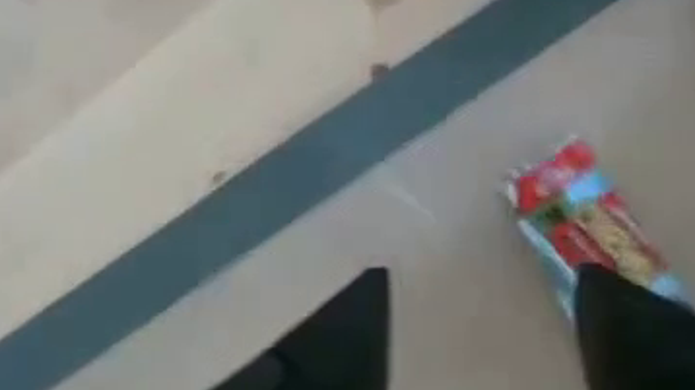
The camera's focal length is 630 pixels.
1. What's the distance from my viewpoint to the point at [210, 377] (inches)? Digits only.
9.4
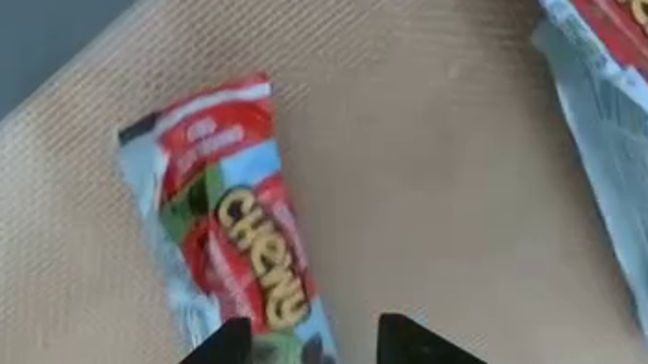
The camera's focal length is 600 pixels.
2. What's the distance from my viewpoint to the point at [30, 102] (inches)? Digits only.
5.4
